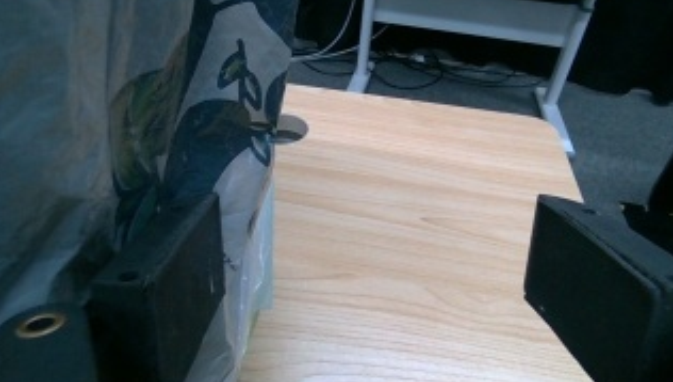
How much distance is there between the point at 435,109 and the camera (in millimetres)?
448

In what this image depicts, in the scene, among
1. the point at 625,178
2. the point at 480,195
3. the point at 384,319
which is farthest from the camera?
the point at 625,178

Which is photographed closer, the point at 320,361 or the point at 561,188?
the point at 320,361

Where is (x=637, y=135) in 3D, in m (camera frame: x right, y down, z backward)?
(1.101, -0.203, -1.687)

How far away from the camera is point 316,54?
6.638 feet

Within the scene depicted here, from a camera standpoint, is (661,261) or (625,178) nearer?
(661,261)

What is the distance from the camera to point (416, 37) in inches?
81.16

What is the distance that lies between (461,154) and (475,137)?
3.5 cm

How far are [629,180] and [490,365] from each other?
4.904 ft

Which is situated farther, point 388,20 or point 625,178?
point 388,20

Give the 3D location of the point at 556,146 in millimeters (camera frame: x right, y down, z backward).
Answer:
(195, -40, -409)

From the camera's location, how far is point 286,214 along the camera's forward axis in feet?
1.055

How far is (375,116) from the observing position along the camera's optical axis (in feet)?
1.419

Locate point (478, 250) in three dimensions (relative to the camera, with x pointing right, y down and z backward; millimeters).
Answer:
(93, 39, -305)

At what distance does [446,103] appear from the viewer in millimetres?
1780

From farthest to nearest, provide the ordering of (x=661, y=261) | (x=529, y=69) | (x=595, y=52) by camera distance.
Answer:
1. (x=529, y=69)
2. (x=595, y=52)
3. (x=661, y=261)

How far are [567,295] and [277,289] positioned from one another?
0.671 feet

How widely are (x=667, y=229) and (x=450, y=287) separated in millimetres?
1223

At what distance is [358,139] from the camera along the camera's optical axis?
39.9 cm

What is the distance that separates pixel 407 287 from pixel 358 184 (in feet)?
0.328

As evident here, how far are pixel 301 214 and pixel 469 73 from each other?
6.060ft

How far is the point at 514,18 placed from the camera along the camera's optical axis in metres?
1.652

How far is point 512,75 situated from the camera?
200.1 cm
